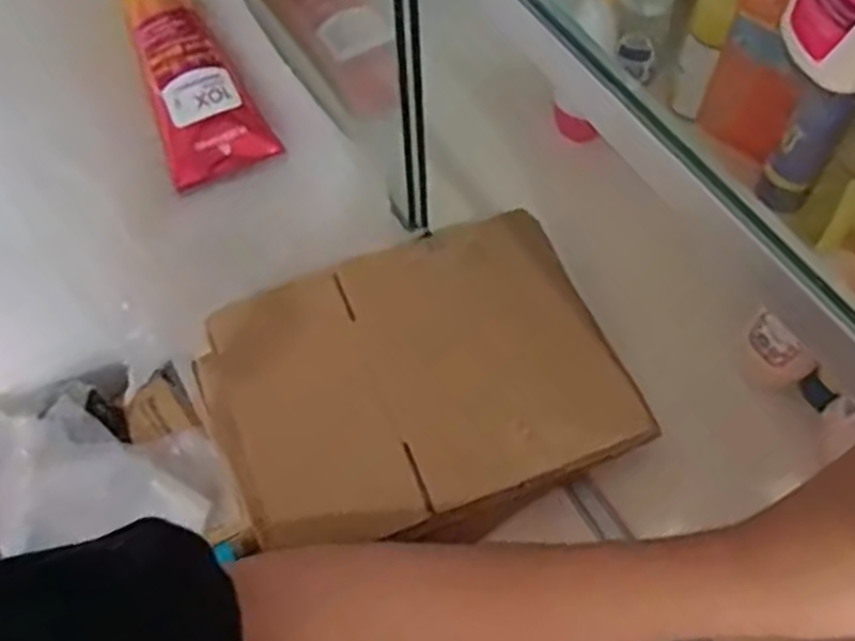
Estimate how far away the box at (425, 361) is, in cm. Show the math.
Edges: (230, 473), (594, 322)
True size ≈ 22.2 cm
Apparent size = √((594 - 230)² + (473 - 322)²) = 394 px
Focal length ≈ 840 px
Depth = focal length × true size / apparent size = 840 × 22.2 / 394 = 47.3 cm
